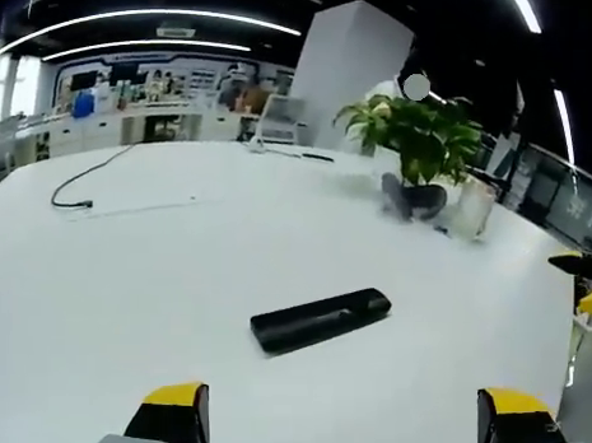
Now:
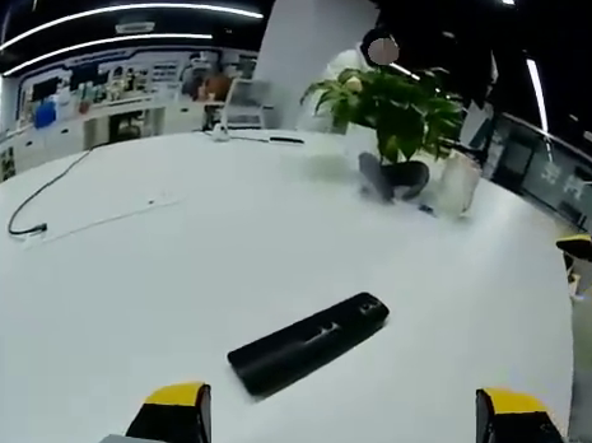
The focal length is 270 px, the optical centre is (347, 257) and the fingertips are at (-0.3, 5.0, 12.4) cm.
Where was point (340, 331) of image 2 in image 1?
[348, 314]
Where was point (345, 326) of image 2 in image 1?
[353, 311]
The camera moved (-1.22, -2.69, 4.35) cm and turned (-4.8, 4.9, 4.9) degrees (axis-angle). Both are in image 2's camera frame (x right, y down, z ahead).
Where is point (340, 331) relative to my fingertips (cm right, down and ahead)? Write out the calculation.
Same point in image 1: (348, 314)
Lens distortion: small
Corrected for the turn = (348, 314) rotated by (4.8, -4.9, -4.9) degrees = (329, 292)
Shift in y = 292 - 331 = -39 px
Pixels from centre = 292 - 257 = 35 px
Depth = (focal length * move down - pixels from centre * move ahead) / shift = (270 * (-2.69) - 35 * 4.35) / (-39) = (-726.3 - 152.25) / (-39) = -878.55 / (-39) = 22.5 cm
Right of the camera = (x - centre x) * depth / focal length = (340 - 347) * 22.5 / 270 = -0.6 cm
Down from the camera = (y - centre y) * depth / focal length = (331 - 257) * 22.5 / 270 = 6.2 cm
From the fingertips = (right, down, depth) - fingertips = (-0.6, 6.2, 22.5) - (-0.3, 5.0, 12.4) = (-0.3, 1.2, 10.1) cm
Would the fingertips close on that exact spot? no
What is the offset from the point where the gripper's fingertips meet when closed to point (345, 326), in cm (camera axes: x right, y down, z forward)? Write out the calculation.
Same point in image 1: (353, 311)
Lens distortion: small
Corrected for the turn = (353, 311) rotated by (4.8, -4.9, -4.9) degrees = (334, 288)
Shift in y = 288 - 326 = -38 px
Pixels from centre = 288 - 257 = 31 px
Depth = (focal length * move down - pixels from centre * move ahead) / shift = (270 * (-2.69) - 31 * 4.35) / (-38) = (-726.3 - 134.85) / (-38) = -861.15 / (-38) = 22.7 cm
Right of the camera = (x - centre x) * depth / focal length = (345 - 347) * 22.7 / 270 = -0.2 cm
Down from the camera = (y - centre y) * depth / focal length = (326 - 257) * 22.7 / 270 = 5.8 cm
From the fingertips = (right, down, depth) - fingertips = (-0.2, 5.8, 22.7) - (-0.3, 5.0, 12.4) = (0.1, 0.8, 10.3) cm
Would the fingertips close on that exact spot? no
